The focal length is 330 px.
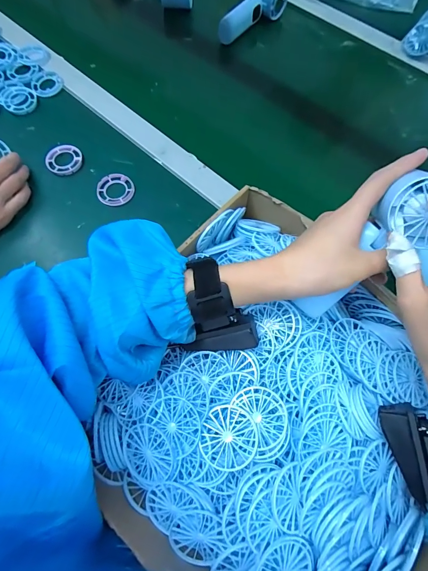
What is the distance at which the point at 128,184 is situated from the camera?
486 mm

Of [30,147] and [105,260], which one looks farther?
[30,147]

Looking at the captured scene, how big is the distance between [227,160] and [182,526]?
1.620ft

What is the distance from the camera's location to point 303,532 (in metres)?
0.267

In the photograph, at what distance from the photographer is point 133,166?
49.7 centimetres

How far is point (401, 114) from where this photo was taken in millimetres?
733

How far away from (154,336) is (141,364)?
0.024 m

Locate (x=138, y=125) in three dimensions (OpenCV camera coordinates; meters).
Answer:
(-0.120, -0.254, 0.525)

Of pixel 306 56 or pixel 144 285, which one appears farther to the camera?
pixel 306 56

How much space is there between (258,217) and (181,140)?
8.68 inches

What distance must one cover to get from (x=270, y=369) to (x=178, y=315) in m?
0.109

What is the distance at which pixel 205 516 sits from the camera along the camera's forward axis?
10.64 inches

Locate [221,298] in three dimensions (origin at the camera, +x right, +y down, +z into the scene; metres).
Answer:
(0.006, 0.011, 0.270)

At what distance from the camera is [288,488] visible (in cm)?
27.0

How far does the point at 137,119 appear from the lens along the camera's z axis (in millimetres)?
529

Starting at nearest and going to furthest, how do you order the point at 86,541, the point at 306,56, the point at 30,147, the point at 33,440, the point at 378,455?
the point at 33,440
the point at 86,541
the point at 378,455
the point at 30,147
the point at 306,56

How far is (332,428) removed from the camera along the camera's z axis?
288mm

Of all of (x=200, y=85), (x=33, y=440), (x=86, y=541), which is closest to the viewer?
(x=33, y=440)

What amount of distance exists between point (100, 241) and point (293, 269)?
0.530 feet

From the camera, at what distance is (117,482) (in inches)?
11.64

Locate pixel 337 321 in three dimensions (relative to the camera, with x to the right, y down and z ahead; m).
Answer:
(0.126, 0.036, 0.336)

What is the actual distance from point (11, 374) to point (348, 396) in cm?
27.5

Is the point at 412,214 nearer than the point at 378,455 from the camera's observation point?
Yes
